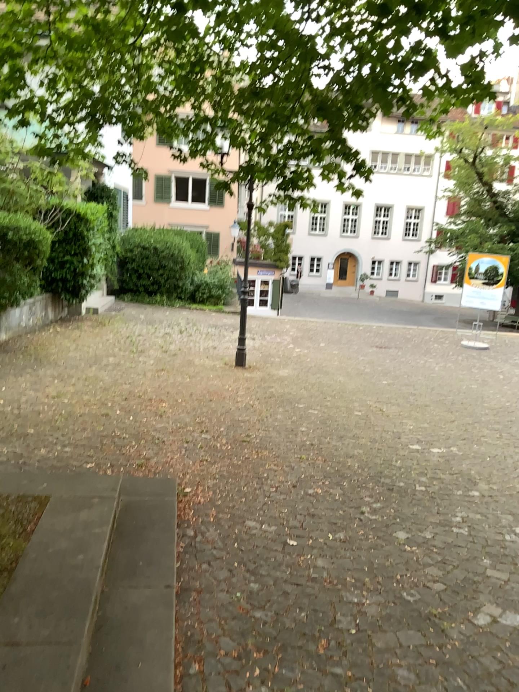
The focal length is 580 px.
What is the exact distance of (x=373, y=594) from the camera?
288 centimetres

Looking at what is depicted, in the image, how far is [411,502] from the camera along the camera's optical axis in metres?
4.09

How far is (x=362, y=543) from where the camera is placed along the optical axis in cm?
342

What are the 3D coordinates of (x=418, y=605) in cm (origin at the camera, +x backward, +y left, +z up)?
(-281, -77, -128)

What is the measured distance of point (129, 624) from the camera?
2.36m

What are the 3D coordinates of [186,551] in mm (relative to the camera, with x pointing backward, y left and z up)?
(-3197, 411, -1151)

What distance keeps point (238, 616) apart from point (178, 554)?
0.64 meters

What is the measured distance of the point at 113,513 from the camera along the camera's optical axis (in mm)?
3041

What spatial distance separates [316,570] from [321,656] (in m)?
0.69

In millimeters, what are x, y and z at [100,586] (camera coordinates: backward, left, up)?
(-2443, 681, -1029)

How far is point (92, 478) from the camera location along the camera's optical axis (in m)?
3.40

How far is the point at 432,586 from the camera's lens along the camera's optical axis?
2.99 m

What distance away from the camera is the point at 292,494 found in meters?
4.11

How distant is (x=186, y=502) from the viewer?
381cm

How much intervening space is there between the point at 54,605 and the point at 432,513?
2619 millimetres
